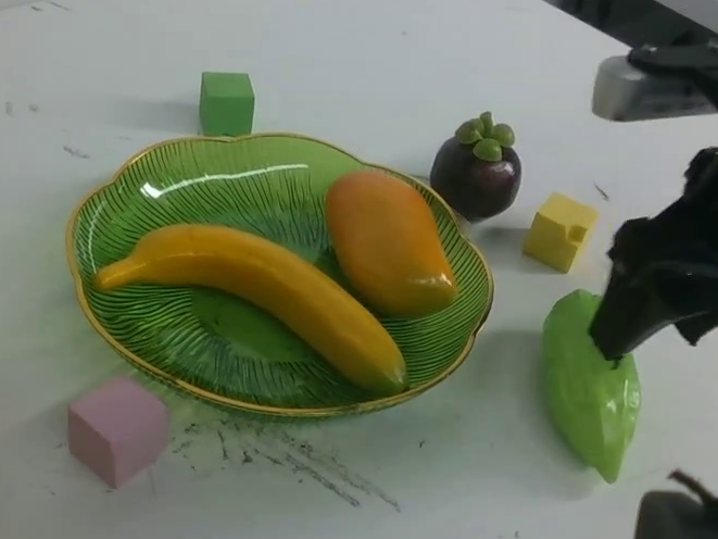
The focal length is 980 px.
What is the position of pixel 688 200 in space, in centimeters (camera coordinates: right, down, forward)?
(15.6, -3.2, 47.4)

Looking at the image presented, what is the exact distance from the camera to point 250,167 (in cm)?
64.0

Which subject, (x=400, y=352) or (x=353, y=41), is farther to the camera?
(x=353, y=41)

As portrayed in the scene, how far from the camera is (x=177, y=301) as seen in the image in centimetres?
55.9

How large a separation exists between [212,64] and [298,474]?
0.410m

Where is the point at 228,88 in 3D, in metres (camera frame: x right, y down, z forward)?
(-0.091, -0.126, 0.686)

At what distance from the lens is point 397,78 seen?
0.836 metres

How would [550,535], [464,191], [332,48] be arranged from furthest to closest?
[332,48], [464,191], [550,535]

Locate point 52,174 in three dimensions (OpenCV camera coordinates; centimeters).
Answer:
(-20.7, -6.4, 66.1)

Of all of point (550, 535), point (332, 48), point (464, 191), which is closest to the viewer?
point (550, 535)

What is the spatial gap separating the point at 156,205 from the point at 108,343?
10.2 centimetres

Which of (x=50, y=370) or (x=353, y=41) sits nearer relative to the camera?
(x=50, y=370)

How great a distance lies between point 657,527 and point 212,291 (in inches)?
18.72

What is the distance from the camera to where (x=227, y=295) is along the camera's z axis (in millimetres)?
568

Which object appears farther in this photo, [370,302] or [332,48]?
[332,48]

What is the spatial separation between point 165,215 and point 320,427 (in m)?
0.171

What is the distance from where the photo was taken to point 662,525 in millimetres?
106

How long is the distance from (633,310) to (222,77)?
351mm

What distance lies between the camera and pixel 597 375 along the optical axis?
1.727 feet

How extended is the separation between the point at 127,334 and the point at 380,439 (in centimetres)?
15.0

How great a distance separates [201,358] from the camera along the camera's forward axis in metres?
0.540

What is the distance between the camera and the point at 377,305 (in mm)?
570

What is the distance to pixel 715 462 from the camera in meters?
0.567
